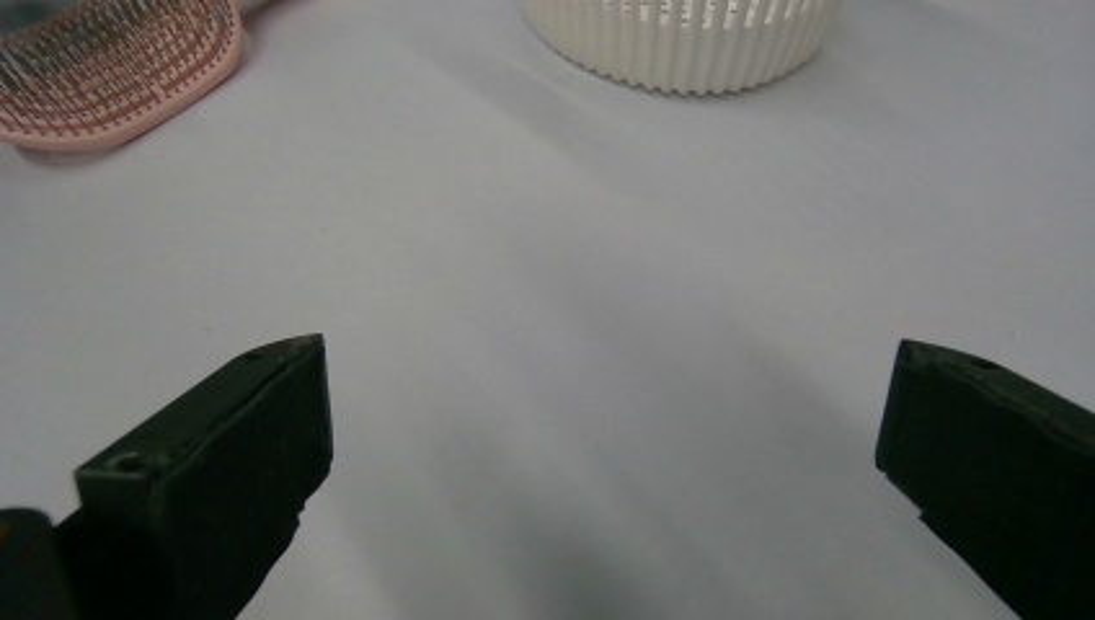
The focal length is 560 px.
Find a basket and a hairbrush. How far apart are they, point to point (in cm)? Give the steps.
Basket: pixel (685, 45), depth ~ 21.4 cm
Hairbrush: pixel (117, 71), depth ~ 25.0 cm
Gap across the image ~ 24.6 cm
Depth gap = 25.0 - 21.4 = 3.6 cm
Total distance = sqrt(gap across the image**2 + depth gap**2) = sqrt(24.6**2 + 3.6**2) = 24.9 cm
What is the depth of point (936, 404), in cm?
7.7
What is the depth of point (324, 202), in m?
0.214
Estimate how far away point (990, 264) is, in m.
0.181
